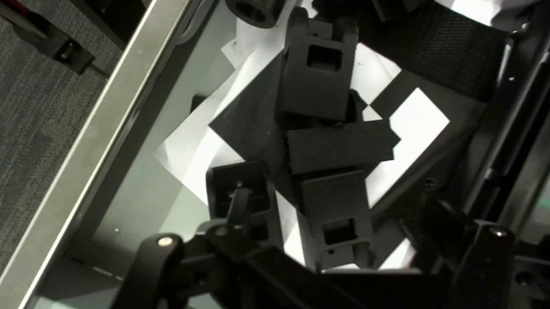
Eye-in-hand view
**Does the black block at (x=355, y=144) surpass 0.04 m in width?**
no

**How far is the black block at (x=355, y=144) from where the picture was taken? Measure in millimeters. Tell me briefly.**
Relative to the camera, the black block at (x=355, y=144) sits at a depth of 225 mm.

